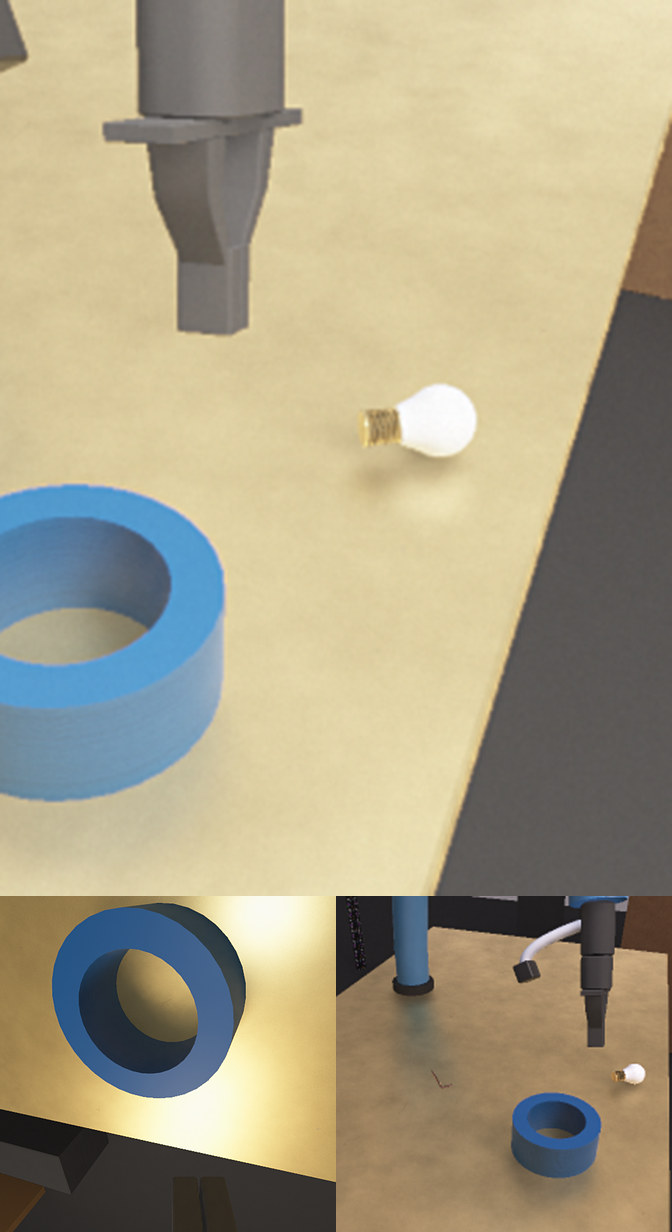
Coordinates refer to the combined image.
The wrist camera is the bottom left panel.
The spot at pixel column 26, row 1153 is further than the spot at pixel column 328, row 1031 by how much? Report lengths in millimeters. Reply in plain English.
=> Subtracting the depth of the spot at pixel column 328, row 1031 from that of the spot at pixel column 26, row 1153 gives 1169 mm.
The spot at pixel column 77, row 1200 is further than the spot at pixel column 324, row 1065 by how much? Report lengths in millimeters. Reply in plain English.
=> Subtracting the depth of the spot at pixel column 324, row 1065 from that of the spot at pixel column 77, row 1200 gives 1945 mm.
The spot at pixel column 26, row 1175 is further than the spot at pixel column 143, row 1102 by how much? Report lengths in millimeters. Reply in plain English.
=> Subtracting the depth of the spot at pixel column 143, row 1102 from that of the spot at pixel column 26, row 1175 gives 1187 mm.
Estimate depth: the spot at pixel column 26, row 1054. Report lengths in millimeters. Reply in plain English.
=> From the viewpoint of this photo, the spot at pixel column 26, row 1054 is 296 mm away.
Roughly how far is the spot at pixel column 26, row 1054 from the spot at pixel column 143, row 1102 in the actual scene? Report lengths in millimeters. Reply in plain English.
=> The real-world distance between the spot at pixel column 26, row 1054 and the spot at pixel column 143, row 1102 is approximately 126 mm.
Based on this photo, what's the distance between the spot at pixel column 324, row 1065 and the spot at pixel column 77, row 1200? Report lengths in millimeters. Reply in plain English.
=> distance from the spot at pixel column 324, row 1065 to the spot at pixel column 77, row 1200 is roughly 2300 mm
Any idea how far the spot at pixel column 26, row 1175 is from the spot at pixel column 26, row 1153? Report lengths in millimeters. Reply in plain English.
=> The actual distance between the spot at pixel column 26, row 1175 and the spot at pixel column 26, row 1153 is close to 178 mm.
